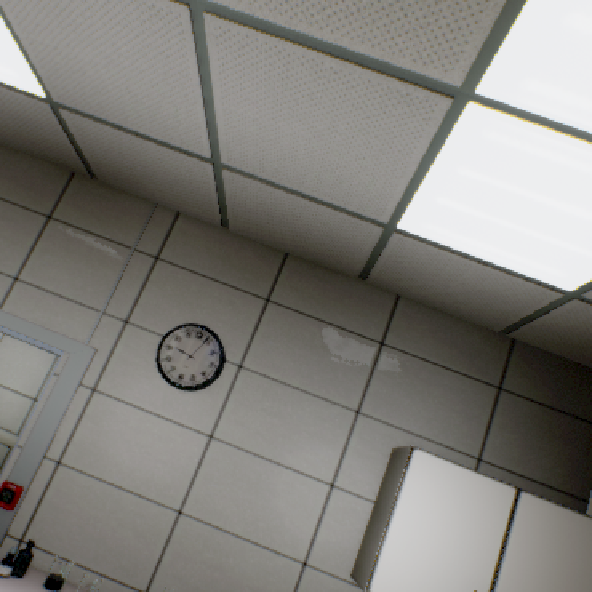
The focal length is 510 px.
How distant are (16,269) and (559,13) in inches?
129

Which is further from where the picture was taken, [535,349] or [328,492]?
[535,349]

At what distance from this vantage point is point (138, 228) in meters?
3.56

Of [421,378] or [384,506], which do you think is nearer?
[384,506]

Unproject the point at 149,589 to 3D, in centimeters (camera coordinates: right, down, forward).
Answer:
(-86, 174, 283)

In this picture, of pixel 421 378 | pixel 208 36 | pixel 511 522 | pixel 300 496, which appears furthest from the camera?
pixel 421 378

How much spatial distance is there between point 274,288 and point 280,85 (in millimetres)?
1577

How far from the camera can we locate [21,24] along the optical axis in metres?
2.37

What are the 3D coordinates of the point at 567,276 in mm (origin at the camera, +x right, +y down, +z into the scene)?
(1324, -83, 2610)

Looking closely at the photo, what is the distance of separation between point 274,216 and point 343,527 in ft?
6.36

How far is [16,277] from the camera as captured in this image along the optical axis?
11.1ft

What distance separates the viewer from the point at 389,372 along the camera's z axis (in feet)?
11.0

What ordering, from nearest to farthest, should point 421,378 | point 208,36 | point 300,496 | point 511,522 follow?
point 208,36 → point 511,522 → point 300,496 → point 421,378

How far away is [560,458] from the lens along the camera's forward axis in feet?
10.7

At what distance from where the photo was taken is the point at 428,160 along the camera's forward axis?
2.24m

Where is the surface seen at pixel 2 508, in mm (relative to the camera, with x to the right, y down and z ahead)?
(-1773, 1284, 2891)

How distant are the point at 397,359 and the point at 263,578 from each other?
1.60 metres

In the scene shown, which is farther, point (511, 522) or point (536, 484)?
point (536, 484)

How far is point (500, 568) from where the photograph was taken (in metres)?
2.61

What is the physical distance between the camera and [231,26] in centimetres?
195

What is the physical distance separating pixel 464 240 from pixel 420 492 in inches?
52.7

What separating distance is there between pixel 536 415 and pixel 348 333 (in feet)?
4.33

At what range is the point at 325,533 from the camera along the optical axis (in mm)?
3005
